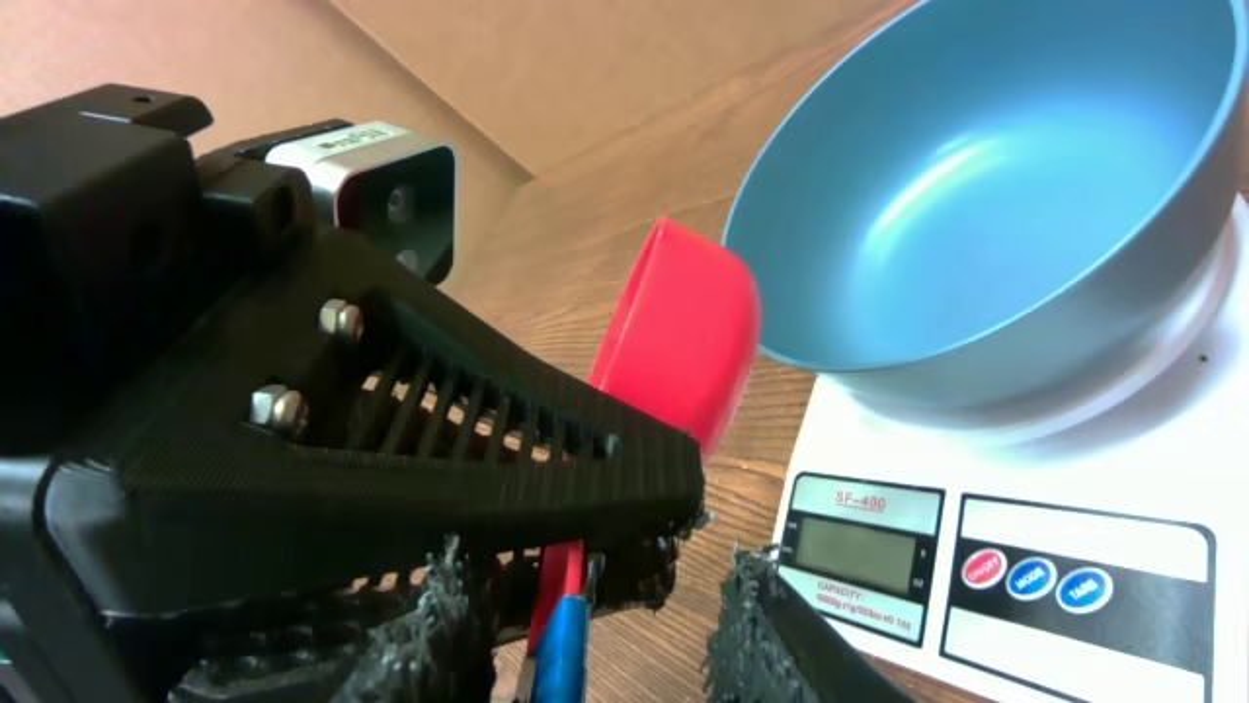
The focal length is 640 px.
**How wide does the hand have to open to take the display?**
~1.9 centimeters.

**Please determine how far apart the white scale seen at (1017, 549) and the display seen at (847, 549) are.**
~6.2 centimeters.

**i need the depth for the display**
~25.0 centimeters.

**how long is the thing, the display**
~4.6 centimeters.

